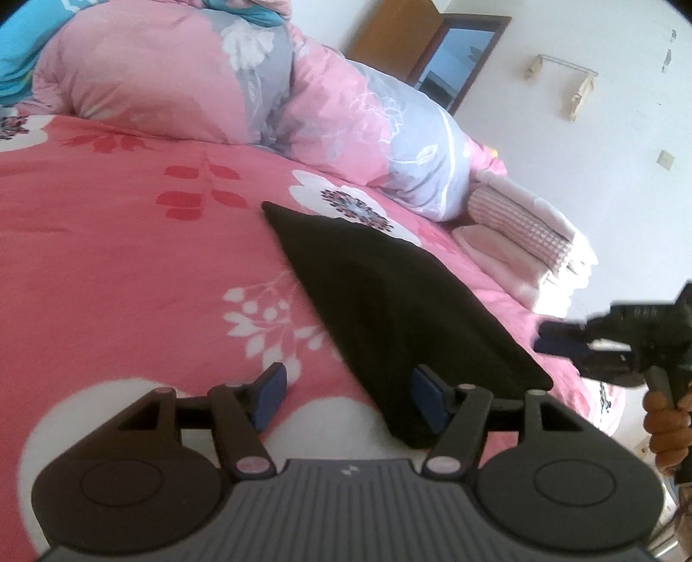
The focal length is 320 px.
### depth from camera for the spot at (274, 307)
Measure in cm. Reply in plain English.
Seen from the camera, the spot at (274, 307) lies at a depth of 21.8 cm.

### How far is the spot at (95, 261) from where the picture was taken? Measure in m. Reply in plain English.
From where the picture was taken, the spot at (95, 261) is about 0.158 m away.

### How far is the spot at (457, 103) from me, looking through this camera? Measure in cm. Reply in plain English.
In this image, the depth of the spot at (457, 103) is roughly 196.1 cm.

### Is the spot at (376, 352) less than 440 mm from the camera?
yes

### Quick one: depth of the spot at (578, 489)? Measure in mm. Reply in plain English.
Along the camera's viewing axis, the spot at (578, 489) is 44 mm out.

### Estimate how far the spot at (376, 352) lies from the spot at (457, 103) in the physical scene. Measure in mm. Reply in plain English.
Measured in 3D, the distance from the spot at (457, 103) to the spot at (376, 352) is 2398 mm.

